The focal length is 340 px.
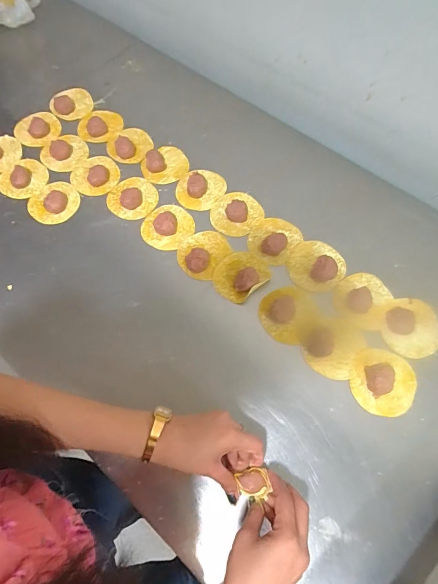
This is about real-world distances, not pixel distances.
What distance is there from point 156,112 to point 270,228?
396 mm

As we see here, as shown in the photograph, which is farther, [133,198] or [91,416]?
[133,198]

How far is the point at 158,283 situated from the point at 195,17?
2.625 ft

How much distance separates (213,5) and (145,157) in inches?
23.74

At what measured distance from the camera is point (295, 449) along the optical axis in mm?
420

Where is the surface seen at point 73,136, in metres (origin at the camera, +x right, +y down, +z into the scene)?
(-0.266, -0.285, 0.627)

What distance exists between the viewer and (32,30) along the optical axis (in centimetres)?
73.5

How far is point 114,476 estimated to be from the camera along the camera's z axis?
1.350 feet

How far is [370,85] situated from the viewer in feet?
1.721

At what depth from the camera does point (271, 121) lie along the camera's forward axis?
59.3 centimetres

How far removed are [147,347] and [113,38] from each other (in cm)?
72.3

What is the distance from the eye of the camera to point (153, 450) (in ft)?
1.136

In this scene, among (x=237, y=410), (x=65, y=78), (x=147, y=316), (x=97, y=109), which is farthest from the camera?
(x=65, y=78)

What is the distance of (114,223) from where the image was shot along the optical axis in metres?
0.561

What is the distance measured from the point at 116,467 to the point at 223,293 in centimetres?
26.4

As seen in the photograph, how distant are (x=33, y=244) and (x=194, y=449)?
0.410 meters

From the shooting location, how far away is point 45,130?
627mm

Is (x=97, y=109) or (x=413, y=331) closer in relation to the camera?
(x=413, y=331)

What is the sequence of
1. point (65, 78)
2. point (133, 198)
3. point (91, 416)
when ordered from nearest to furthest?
point (91, 416), point (133, 198), point (65, 78)

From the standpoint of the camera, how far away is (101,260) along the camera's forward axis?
534mm

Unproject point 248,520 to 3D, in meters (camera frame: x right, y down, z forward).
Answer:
(0.030, 0.234, 0.350)

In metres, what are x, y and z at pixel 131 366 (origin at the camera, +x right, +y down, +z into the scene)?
(-0.121, 0.102, 0.468)

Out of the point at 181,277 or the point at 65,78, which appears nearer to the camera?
the point at 181,277
